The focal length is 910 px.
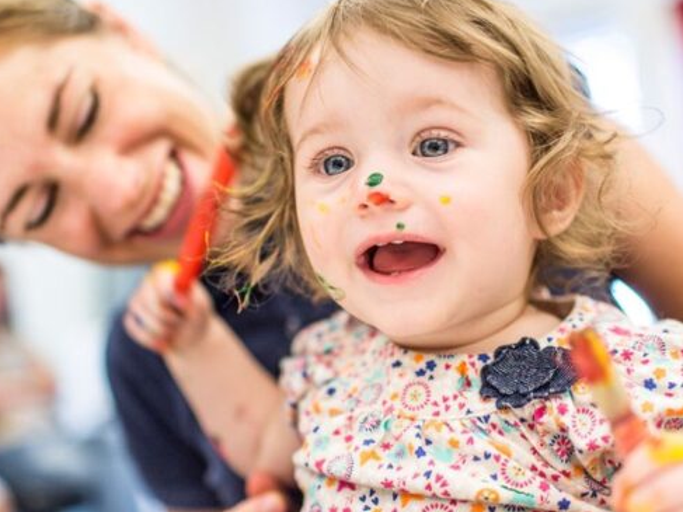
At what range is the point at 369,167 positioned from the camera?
0.48m

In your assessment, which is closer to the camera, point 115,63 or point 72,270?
point 115,63

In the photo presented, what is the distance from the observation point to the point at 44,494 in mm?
2204

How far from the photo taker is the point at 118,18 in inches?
34.6

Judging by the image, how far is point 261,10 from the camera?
2.19 m

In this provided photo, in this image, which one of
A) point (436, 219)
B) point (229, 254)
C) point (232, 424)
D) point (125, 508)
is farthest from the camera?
point (125, 508)

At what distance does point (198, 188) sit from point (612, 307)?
0.41 m

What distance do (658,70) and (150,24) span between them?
71.9 inches

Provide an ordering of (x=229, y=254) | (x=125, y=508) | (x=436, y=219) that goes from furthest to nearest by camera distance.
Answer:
(x=125, y=508), (x=229, y=254), (x=436, y=219)

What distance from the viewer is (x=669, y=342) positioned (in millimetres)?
489

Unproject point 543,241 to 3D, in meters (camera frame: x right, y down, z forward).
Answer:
(0.12, -0.01, 0.53)

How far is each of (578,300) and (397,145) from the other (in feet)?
0.53

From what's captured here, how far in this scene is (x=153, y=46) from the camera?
2.99ft

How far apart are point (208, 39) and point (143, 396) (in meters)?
1.80

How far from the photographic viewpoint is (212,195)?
2.25 ft

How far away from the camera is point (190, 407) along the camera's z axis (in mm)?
877

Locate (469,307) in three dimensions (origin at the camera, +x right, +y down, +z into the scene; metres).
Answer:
(0.07, 0.03, 0.50)

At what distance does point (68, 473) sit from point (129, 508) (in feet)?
0.66

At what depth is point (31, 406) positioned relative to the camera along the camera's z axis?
236 cm

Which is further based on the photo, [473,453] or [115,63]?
[115,63]

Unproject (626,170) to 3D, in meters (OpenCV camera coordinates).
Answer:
(0.18, -0.06, 0.58)

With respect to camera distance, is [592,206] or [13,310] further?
[13,310]

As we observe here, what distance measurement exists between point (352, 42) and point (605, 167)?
0.16 meters
